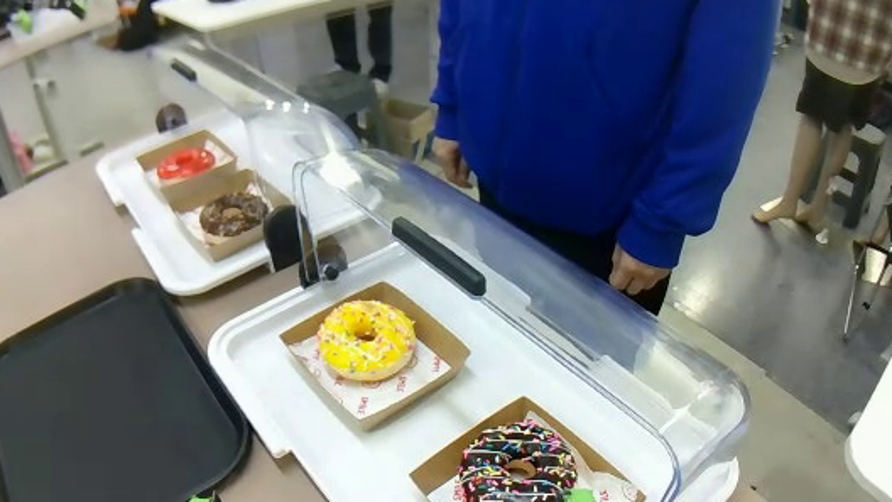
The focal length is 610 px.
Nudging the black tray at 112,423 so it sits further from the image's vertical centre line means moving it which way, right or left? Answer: Left
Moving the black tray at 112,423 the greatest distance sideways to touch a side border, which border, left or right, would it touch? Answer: Right
